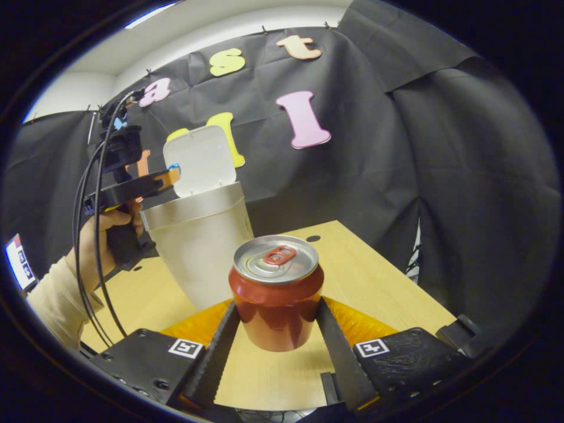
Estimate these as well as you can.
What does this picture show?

A gripper with two jaws is positioned around a red drink can on a table, while a hand holds another device near an open white bin in front of black fabric decorated with colorful letters.

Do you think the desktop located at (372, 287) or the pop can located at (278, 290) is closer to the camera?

the pop can

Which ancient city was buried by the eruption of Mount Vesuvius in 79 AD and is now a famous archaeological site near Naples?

The city was Pompeii.

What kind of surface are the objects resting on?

They are on a light wood-toned table.

